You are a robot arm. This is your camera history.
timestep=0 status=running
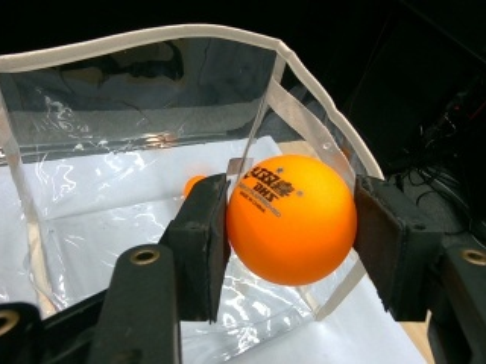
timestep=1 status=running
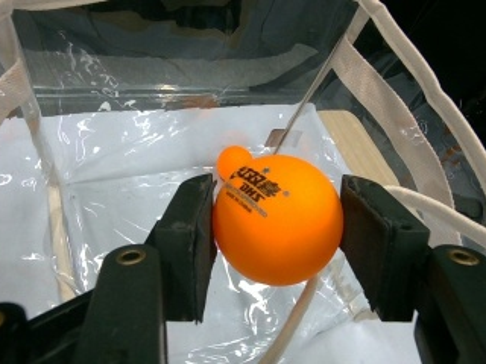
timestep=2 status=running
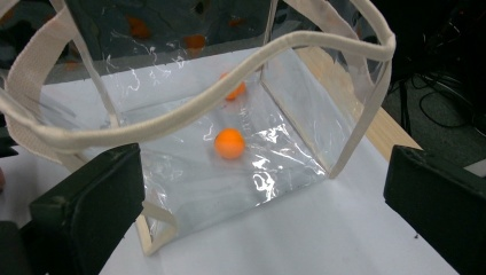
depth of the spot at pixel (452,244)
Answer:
6.8 centimeters
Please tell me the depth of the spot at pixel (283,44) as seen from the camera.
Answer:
17.0 centimeters
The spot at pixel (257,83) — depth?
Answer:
42.4 centimeters
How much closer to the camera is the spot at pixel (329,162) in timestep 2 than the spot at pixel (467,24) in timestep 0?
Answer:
81.1 centimeters
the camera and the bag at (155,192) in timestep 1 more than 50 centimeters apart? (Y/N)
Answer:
N
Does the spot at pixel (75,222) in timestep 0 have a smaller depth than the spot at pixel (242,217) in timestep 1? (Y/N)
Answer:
N
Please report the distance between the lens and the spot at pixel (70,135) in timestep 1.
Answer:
32.6 centimeters
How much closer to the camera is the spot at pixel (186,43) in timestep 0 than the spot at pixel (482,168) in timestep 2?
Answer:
85.8 centimeters
